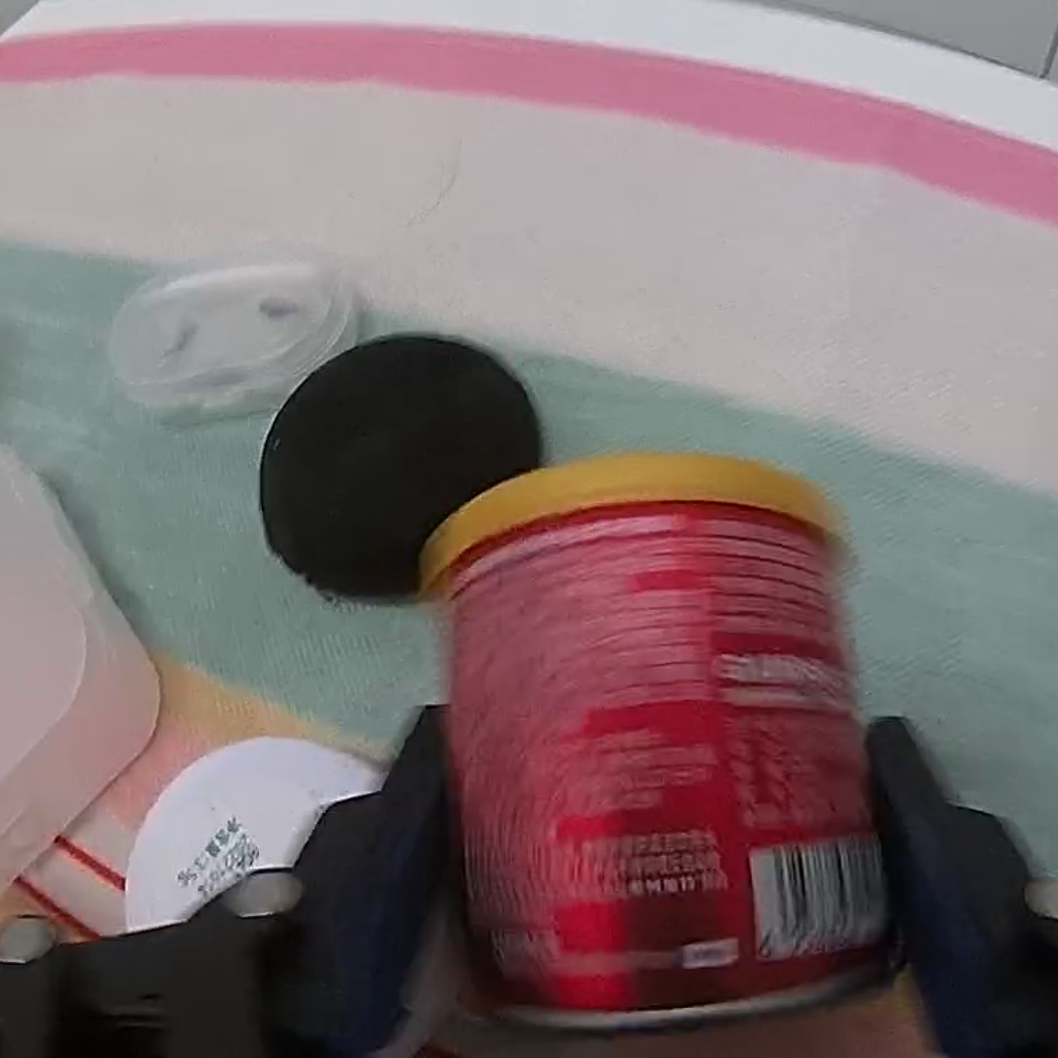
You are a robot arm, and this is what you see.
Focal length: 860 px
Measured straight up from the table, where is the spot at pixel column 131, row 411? Roughly 0.0 cm
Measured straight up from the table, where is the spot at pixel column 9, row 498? Roughly 2.5 cm
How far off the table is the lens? Roughly 13.8 cm
